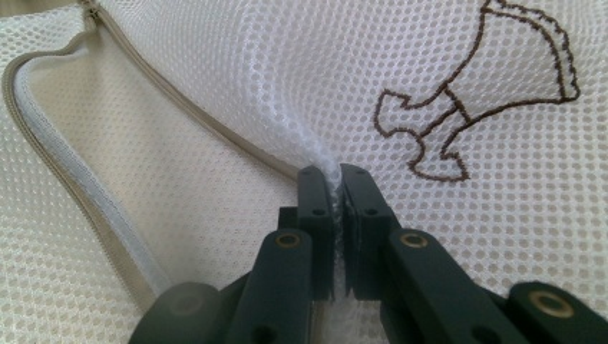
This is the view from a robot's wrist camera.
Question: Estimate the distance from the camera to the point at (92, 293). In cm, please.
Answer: 10.2 centimetres

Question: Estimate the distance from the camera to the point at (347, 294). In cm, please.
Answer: 8.7 centimetres

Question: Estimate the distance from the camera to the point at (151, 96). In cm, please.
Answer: 17.1 centimetres

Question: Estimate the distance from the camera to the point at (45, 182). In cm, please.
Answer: 13.1 centimetres

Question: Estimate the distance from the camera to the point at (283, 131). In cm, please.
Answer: 11.6 centimetres

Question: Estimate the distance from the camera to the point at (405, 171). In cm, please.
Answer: 11.4 centimetres

